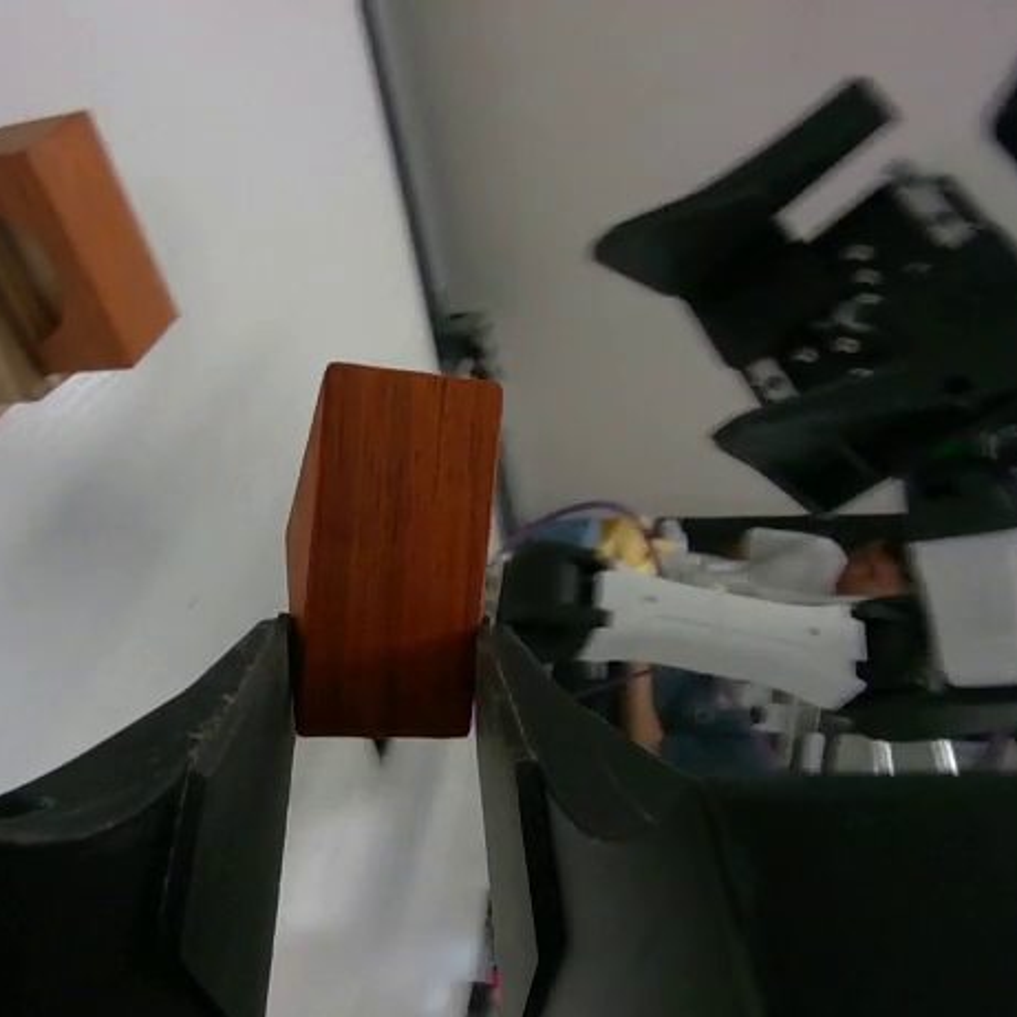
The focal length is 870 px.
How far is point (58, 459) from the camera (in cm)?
35.1
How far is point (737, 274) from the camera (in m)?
0.353
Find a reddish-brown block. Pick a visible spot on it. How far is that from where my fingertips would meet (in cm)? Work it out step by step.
Where the fingertips would meet: at (384, 638), depth ≈ 14.9 cm
Reddish-brown block: at (393, 508), depth ≈ 13.9 cm
Ahead = object depth - fingertip depth = 13.9 - 14.9 = -1.0 cm
Right of the fingertips ≈ 0.2 cm
Down from the fingertips ≈ -2.2 cm
Straight-line distance = √(ahead² + right² + down²) = √((-1.0)² + 0.2² + (-2.2)²) = 2.4 cm
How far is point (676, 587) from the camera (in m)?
0.617
